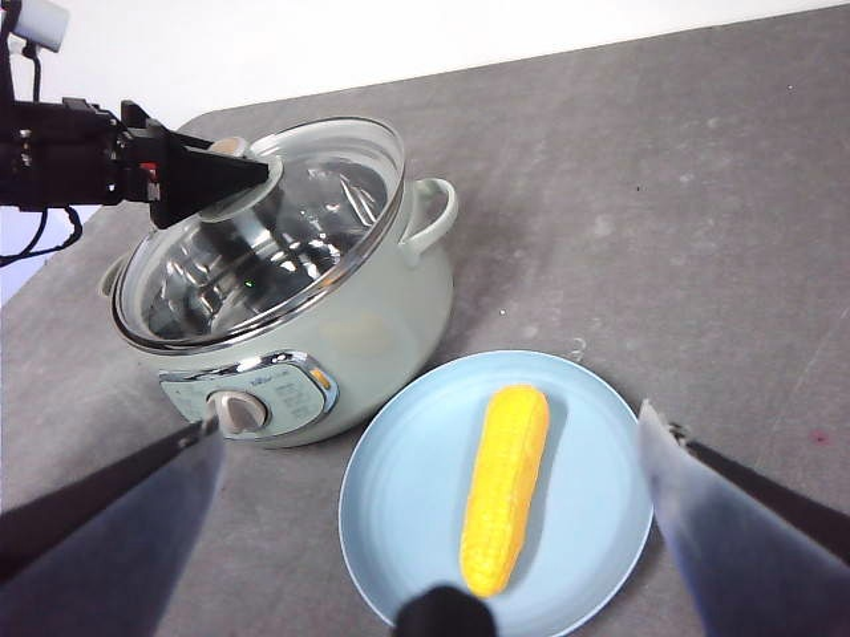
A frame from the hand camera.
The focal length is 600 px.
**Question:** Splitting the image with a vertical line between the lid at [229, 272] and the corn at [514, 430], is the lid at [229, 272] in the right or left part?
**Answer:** Left

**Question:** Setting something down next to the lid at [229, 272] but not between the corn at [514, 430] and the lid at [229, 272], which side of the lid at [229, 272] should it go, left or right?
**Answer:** Left

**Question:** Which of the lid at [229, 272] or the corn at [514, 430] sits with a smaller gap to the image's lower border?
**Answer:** The corn

